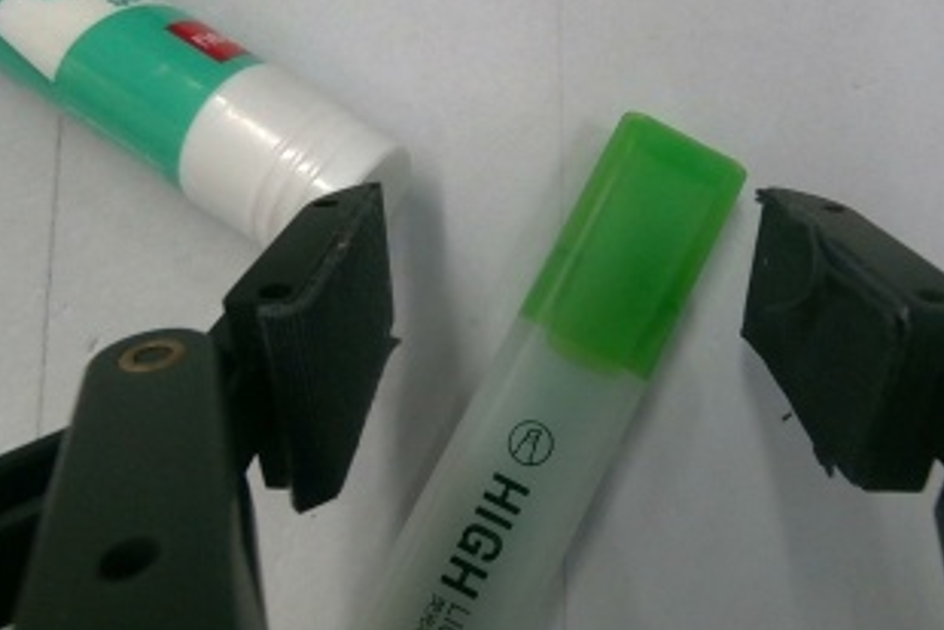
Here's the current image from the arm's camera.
Q: Determine the physical width of the green cap. (Unit: cm)
A: 2.2 centimetres.
Q: How far apart are the green-and-white glue stick at pixel [239, 132] and the green cap at pixel [641, 229] in real space, point to point? (Unit: cm)
A: 6.2 centimetres.
Q: Need the green cap's length. (Unit: cm)
A: 4.0 centimetres.
